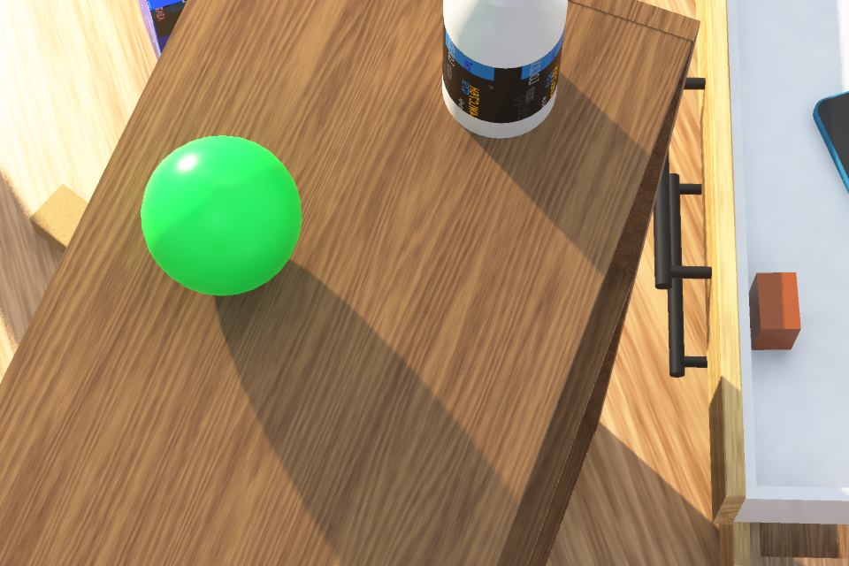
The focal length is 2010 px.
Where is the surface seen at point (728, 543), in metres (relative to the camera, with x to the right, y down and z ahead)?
(0.204, 0.175, 1.354)

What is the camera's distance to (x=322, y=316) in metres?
0.864

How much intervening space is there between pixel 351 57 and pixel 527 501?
1.056 ft

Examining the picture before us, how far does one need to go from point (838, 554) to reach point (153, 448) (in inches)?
27.16

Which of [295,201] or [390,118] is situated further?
[390,118]

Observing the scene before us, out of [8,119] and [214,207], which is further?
[8,119]

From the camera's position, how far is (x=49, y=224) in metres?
1.480

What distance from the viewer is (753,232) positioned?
4.288ft

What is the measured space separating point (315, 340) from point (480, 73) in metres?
0.133

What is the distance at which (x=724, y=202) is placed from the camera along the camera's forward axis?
1.251m

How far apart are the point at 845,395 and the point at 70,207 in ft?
1.913

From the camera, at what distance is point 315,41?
915 millimetres

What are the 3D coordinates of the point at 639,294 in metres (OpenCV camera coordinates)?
(0.159, 0.009, 1.487)

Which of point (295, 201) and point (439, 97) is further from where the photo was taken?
point (439, 97)

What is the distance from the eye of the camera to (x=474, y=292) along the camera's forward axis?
0.868 m

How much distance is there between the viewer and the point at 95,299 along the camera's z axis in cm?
86.7

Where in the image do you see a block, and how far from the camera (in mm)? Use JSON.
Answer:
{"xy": [774, 311], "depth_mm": 1246}

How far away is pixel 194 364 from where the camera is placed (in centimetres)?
85.5
